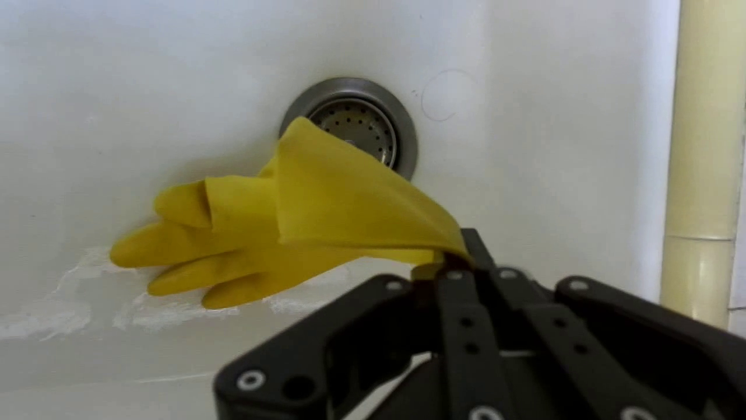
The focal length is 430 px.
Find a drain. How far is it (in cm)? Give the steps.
Position in the image: (405, 137)
Edge pixels: (296, 97), (417, 140)
Size in pixels = √((417 - 296)² + (140 - 97)²) = 128 px
Real size ≈ 10.2 cm
Distance from the camera = focal length · real size / size in pixels = 430 · 10.2 / 128 = 34.3 cm
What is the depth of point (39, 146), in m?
0.305
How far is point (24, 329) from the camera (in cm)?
31.4
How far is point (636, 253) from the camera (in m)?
0.391
